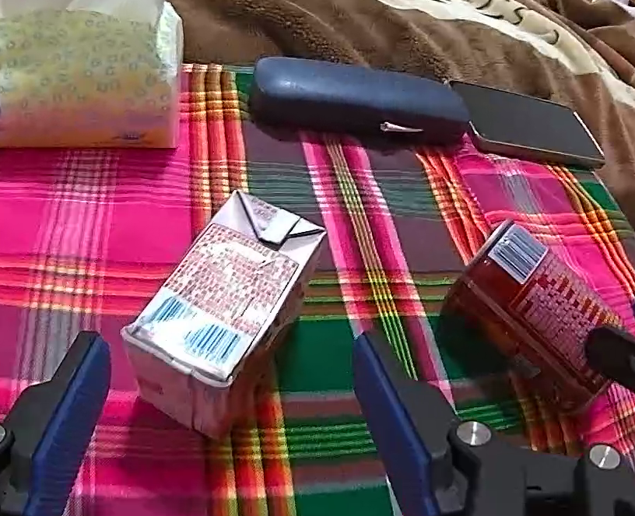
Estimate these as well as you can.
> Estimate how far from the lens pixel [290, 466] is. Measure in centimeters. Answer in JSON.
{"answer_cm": 16.1}
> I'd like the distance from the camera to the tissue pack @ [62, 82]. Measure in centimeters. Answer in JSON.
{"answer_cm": 19.4}
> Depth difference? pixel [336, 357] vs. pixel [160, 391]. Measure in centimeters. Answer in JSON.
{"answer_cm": 5.3}
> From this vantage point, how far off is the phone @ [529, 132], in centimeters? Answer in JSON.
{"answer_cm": 34.2}
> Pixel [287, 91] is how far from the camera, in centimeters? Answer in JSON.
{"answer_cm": 26.6}
